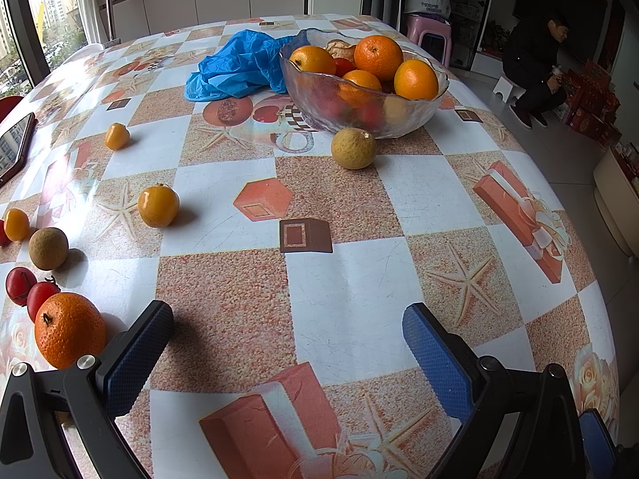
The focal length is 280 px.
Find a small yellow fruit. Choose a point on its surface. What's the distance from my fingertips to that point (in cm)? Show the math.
Where the fingertips would meet: pixel (286, 296), depth ≈ 13.1 cm
Small yellow fruit: pixel (351, 146), depth ≈ 15.3 cm
Ahead = object depth - fingertip depth = 15.3 - 13.1 = 2.2 cm
Right of the fingertips ≈ 3.8 cm
Down from the fingertips ≈ -8.0 cm
Straight-line distance = √(ahead² + right² + down²) = √(2.2² + 3.8² + (-8.0)²) = 9.1 cm
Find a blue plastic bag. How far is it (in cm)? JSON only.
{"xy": [245, 66], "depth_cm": 21.1}
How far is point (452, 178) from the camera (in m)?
0.17
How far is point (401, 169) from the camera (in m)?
0.17
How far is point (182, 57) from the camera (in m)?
0.31
